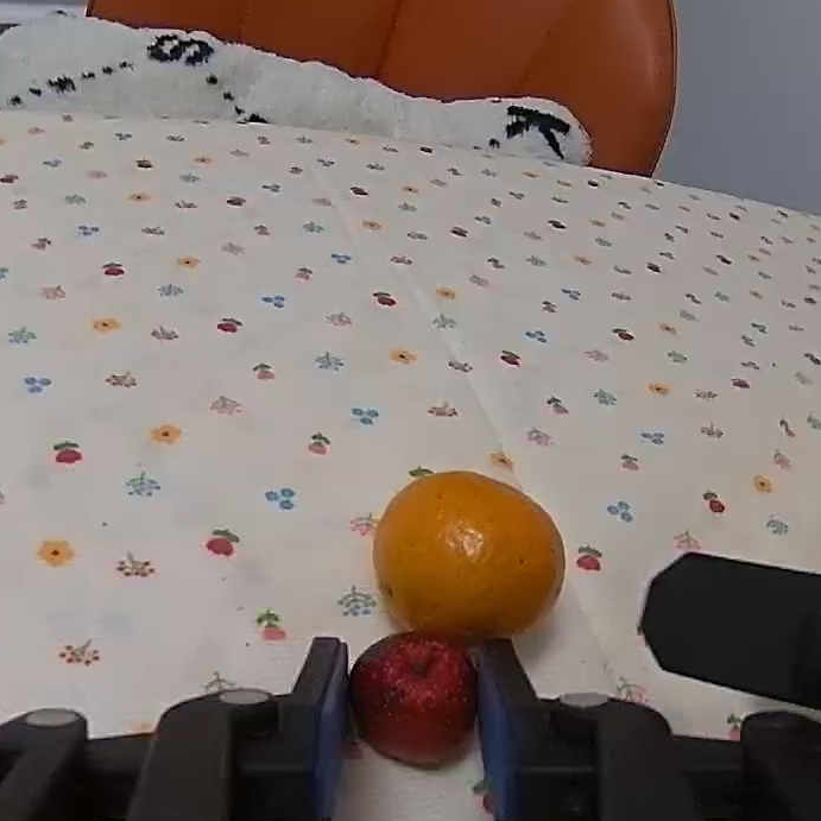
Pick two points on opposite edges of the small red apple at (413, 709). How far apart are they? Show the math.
Real size ≈ 2.4 cm
Opposite edges: (413, 632), (413, 763)
Size in pixels = 763 - 632 = 131 px
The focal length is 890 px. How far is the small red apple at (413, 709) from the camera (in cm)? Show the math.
Depth = focal length * real size / size in pixels = 890 * 2.4 / 131 = 16.3 cm
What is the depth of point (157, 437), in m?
0.211
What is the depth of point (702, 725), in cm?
18.3
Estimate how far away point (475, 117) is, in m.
0.618
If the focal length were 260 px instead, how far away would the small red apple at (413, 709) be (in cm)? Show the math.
Depth = focal length * real size / size in pixels = 260 * 2.4 / 131 = 4.8 cm
